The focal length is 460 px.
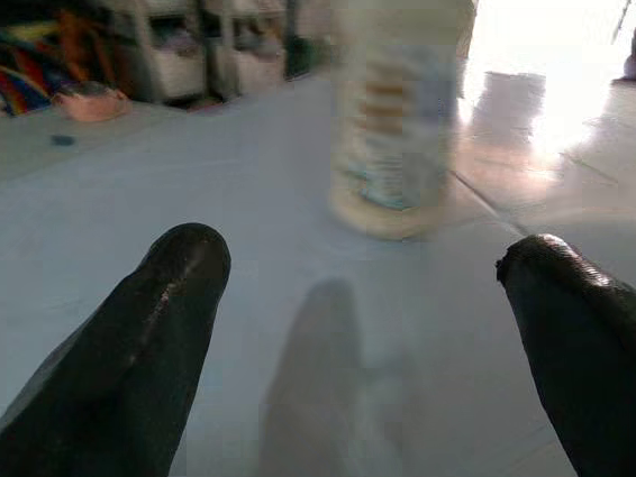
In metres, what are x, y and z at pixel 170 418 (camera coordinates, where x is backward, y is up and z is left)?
(-0.071, -0.028, 0.023)

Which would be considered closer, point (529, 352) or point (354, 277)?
point (529, 352)

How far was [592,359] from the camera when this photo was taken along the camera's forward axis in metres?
0.069

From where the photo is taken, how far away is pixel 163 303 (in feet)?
0.229

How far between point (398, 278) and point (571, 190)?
0.153 metres

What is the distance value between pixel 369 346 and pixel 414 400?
0.078ft

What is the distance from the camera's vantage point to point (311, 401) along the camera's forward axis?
12.7 cm

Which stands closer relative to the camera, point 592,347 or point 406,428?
point 592,347

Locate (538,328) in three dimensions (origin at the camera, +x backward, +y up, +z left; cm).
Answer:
(-8.5, -1.7, -4.2)

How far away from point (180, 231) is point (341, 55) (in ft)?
0.371

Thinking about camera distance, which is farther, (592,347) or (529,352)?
(529,352)

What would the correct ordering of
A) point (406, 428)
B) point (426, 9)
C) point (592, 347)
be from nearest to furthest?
point (592, 347) → point (406, 428) → point (426, 9)

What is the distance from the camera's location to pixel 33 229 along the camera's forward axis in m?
0.198

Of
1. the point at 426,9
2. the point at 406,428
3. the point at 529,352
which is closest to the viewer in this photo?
the point at 529,352

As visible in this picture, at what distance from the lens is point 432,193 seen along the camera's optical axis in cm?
19.4

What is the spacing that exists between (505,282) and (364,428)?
0.172 feet

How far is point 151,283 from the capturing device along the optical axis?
0.239 feet

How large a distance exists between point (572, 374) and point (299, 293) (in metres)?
0.105

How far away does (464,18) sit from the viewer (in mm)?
157

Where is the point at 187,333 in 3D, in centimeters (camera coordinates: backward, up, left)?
(-7.6, -1.6, 2.2)

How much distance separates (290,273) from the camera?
0.177 metres

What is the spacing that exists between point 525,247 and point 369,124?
0.317 ft

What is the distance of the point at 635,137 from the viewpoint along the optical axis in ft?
1.149
